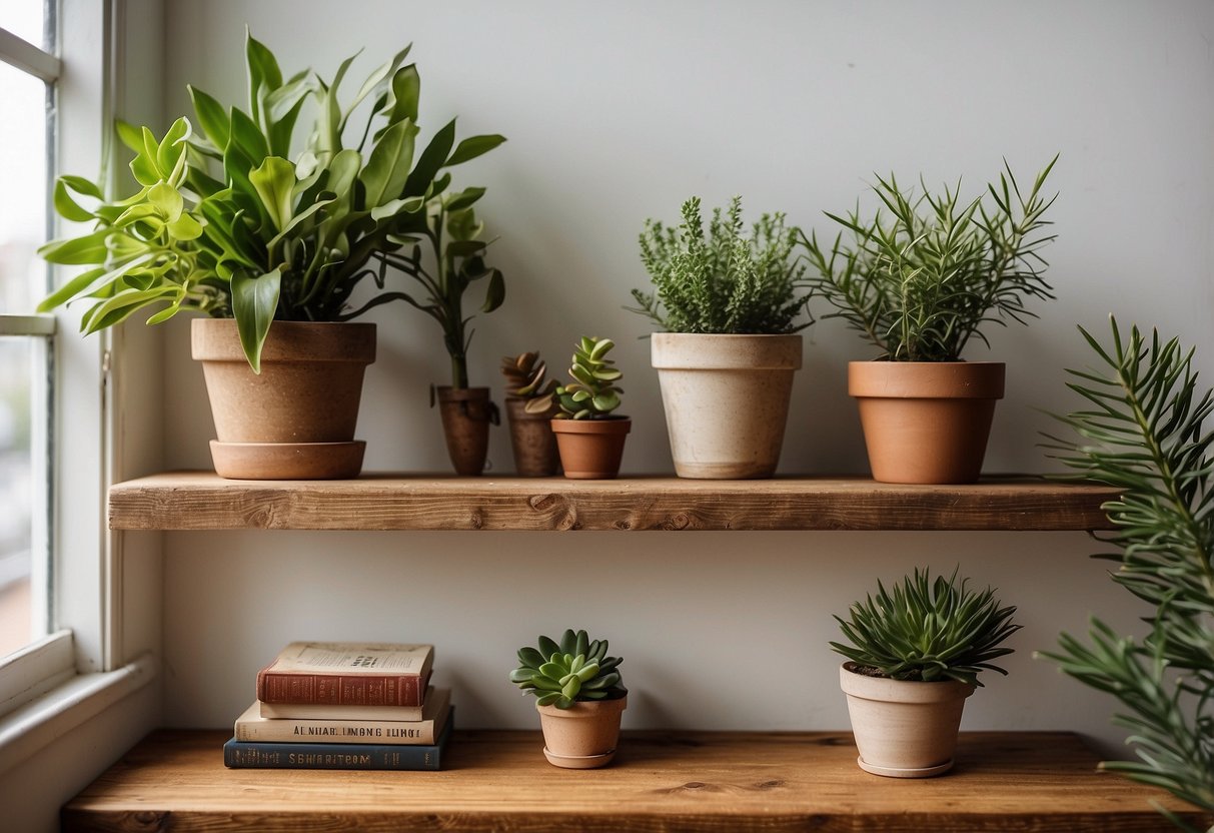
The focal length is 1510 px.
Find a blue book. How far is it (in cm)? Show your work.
Position in the image: (337, 754)
Edge pixels: (223, 757), (444, 747)
Apparent size = √((444 − 223)² + (757 − 747)²) = 221 px
Physical size ≈ 21.7 cm
Distance from the camera = focal length × physical size / apparent size = 1510 × 21.7 / 221 = 148.3 cm
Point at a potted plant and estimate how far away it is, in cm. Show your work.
Position in the image: (267, 250)
Edge pixels: (216, 469), (347, 61)
Apparent size = √((347 − 216)² + (469 − 61)²) = 429 px
Physical size ≈ 41.1 cm
Distance from the camera = focal length × physical size / apparent size = 1510 × 41.1 / 429 = 144.7 cm
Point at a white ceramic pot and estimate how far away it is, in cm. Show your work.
Position in the image: (726, 400)
Edge pixels: (724, 335), (728, 479)
Apparent size = √((728 − 724)² + (479 − 335)²) = 144 px
Physical size ≈ 14.1 cm
Distance from the camera = focal length × physical size / apparent size = 1510 × 14.1 / 144 = 147.9 cm
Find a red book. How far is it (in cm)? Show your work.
Position in the image: (347, 674)
Edge pixels: (257, 678), (430, 671)
Apparent size = √((430 − 257)² + (678 − 671)²) = 173 px
Physical size ≈ 16.9 cm
Distance from the camera = focal length × physical size / apparent size = 1510 × 16.9 / 173 = 147.5 cm
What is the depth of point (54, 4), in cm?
148.7
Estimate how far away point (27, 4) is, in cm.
145.0
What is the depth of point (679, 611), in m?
1.611
